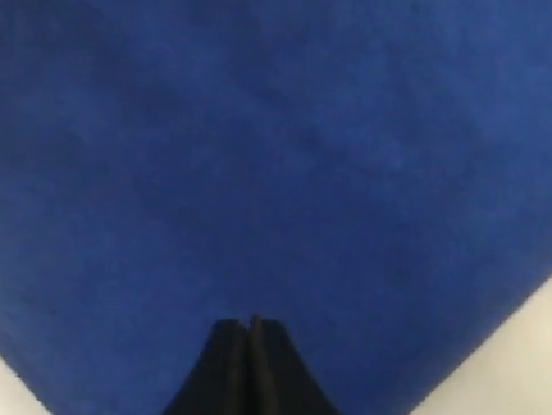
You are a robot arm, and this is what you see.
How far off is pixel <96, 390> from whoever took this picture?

Roughly 19 centimetres from the viewpoint.

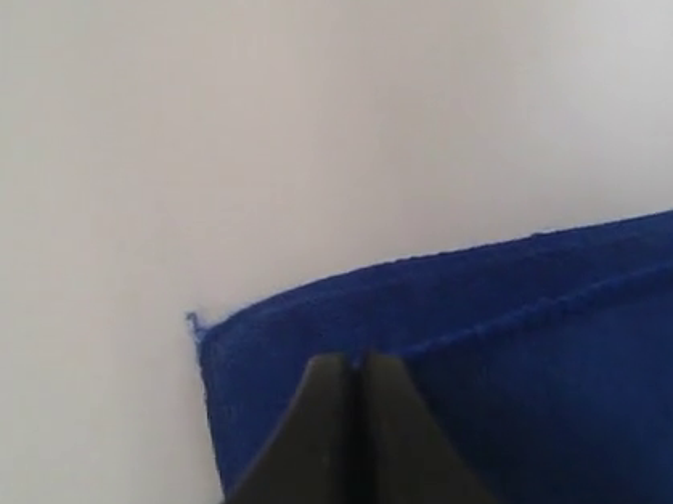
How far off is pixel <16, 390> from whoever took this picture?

Roughly 22 centimetres from the viewpoint.

